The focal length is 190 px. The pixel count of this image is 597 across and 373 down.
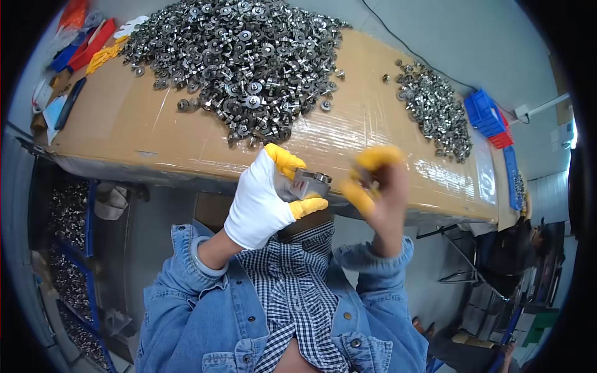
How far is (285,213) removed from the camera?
21.0 cm

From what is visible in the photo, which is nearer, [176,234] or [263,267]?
[176,234]

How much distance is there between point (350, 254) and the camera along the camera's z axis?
0.349 meters

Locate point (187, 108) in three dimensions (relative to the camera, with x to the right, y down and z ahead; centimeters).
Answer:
(-17.2, -13.8, 26.4)

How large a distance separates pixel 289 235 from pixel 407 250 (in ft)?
1.007

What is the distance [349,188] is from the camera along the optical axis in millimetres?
189

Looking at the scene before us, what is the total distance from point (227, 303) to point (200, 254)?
8.2 cm

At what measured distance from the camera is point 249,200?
0.679 feet

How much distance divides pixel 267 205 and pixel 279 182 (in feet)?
0.146

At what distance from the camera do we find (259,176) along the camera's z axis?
202mm

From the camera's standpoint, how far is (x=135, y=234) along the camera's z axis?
2.639 feet

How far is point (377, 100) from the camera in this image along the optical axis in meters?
0.350

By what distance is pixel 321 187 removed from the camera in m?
0.226

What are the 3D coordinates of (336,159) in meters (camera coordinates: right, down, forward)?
(0.077, -0.052, 0.314)

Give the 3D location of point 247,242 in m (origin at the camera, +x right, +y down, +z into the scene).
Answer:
(-0.051, 0.061, 0.218)

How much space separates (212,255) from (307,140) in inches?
8.98

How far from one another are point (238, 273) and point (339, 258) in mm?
190

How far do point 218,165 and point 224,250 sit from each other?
126mm

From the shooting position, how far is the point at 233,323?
0.643 ft
